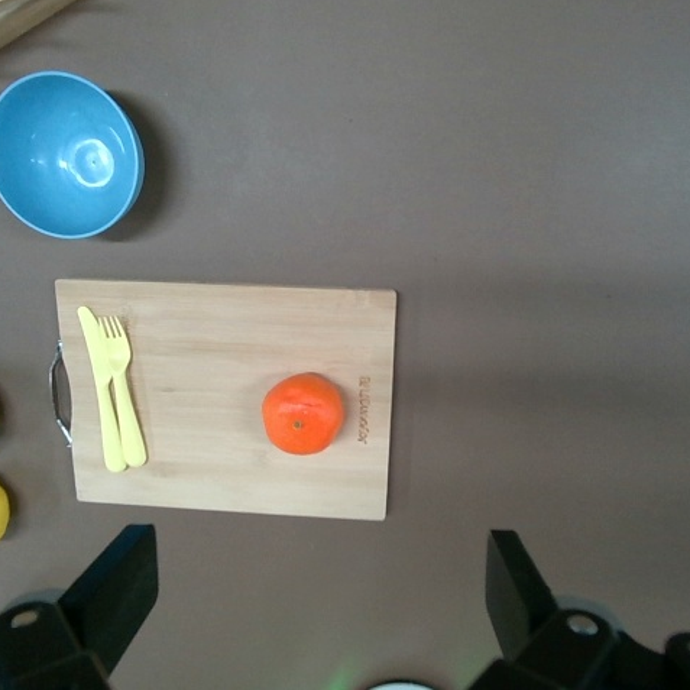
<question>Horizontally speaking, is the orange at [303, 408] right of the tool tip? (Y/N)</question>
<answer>N</answer>
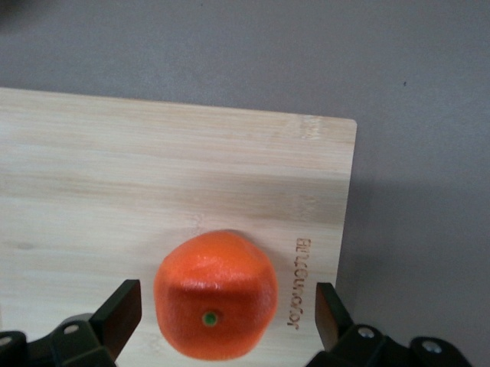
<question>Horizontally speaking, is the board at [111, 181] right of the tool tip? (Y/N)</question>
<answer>N</answer>
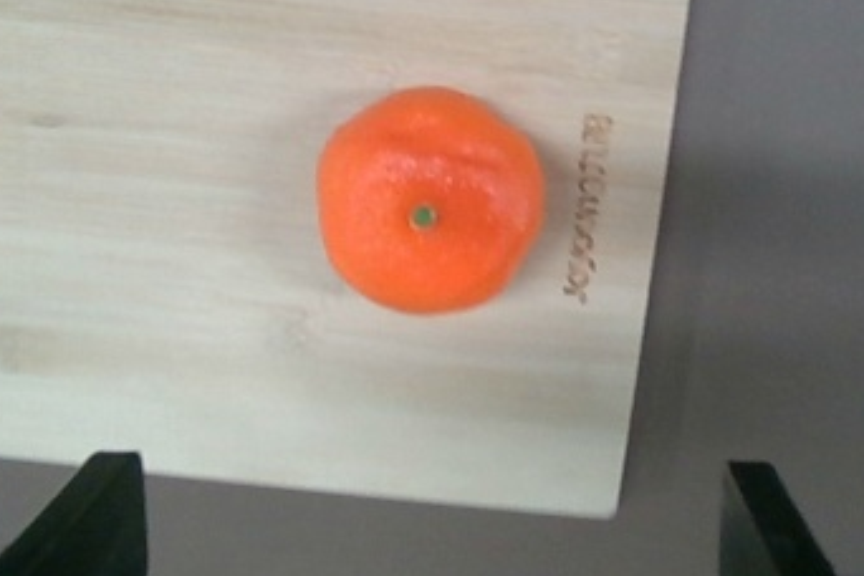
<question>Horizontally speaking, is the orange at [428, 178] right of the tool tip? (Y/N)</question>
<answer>N</answer>
